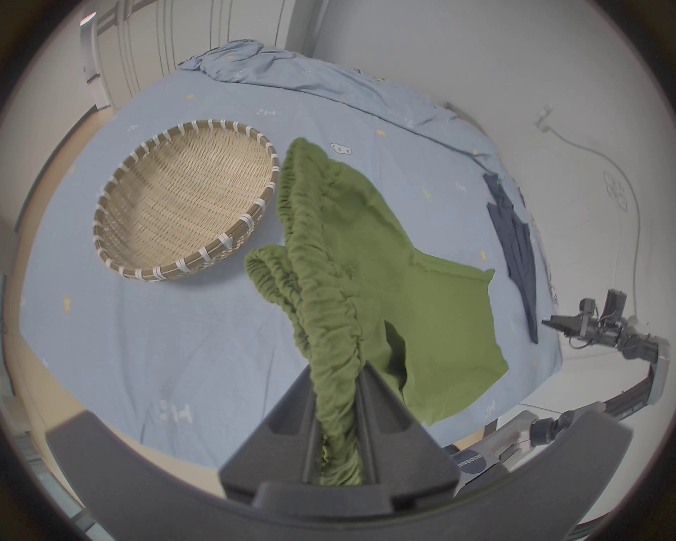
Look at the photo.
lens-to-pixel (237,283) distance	23 cm.
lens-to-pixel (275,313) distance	23 cm.
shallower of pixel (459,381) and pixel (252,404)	Pixel (252,404).
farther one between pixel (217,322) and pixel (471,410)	Pixel (471,410).
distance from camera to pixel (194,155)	24 cm.
